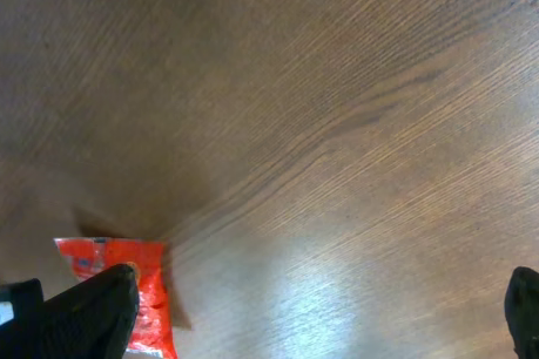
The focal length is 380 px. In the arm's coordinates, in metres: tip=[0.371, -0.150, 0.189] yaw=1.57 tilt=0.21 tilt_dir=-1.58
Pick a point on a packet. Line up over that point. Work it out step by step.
Packet: pixel (94, 253)
Where the gripper would land: (380, 83)
Error right in the image ≈ -0.290 m
Error up in the image ≈ -0.204 m
Image right, in the arm's axes = (cos(yaw), sin(yaw)) = (cos(1.57), sin(1.57)) = (0.001, 1.000)
Image up, in the arm's axes = (-sin(yaw), cos(yaw)) = (-1.000, 0.001)
Move = error right × image right + error up × image up = -0.290 × (0.001, 1.000) + (-0.204) × (-1.000, 0.001) = (0.204, -0.290) m
Goal = tip + move = (0.371, -0.150) + (0.204, -0.290) = (0.575, -0.440) m
Length of the move = √(0.204² + (-0.290)²) = 0.355 m
Lined up before moving (within 0.02 m)? 0.355 ≥ 0.02, so no
